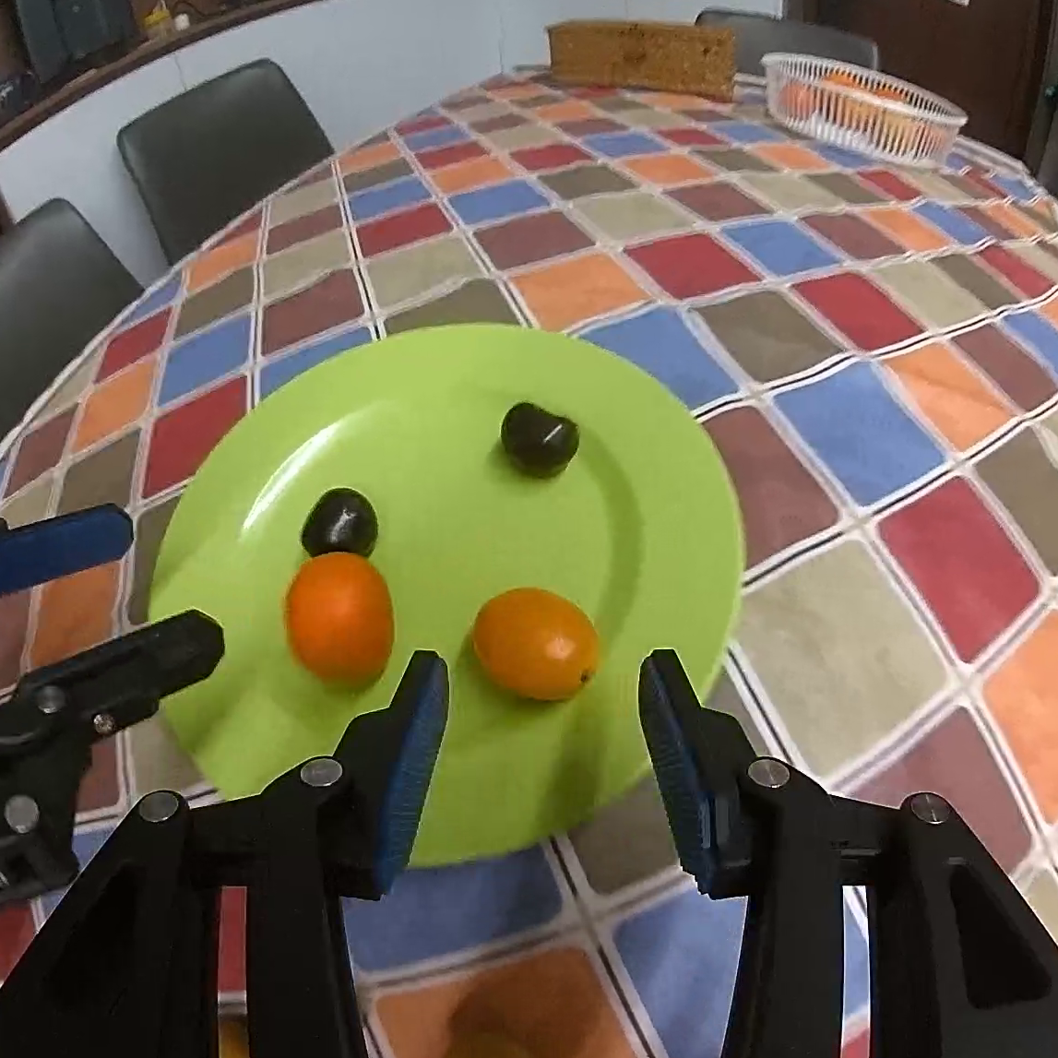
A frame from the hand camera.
Pretend the robot grabs the woven box at (642, 57) and brings it to the green plate at (442, 392). Does the gripper carry it left or right in the frame?
left
In camera depth, does carrying the woven box at (642, 57) to the green plate at (442, 392) take it farther from the lens or closer to the lens?
closer
At a 2cm opening, is the oval orange fruit at (535, 642) too wide for the gripper fingers? Reply YES or NO.
YES
Is the oval orange fruit at (535, 642) a place that the green plate at (442, 392) reaches by moving closer to the camera or farther from the camera?
closer
To head to the woven box at (642, 57), should the green plate at (442, 392) move down or up in the image?
up
As seen in the frame, should the green plate at (442, 392) be carried up or down to reach the oval orange fruit at (535, 642)?
down
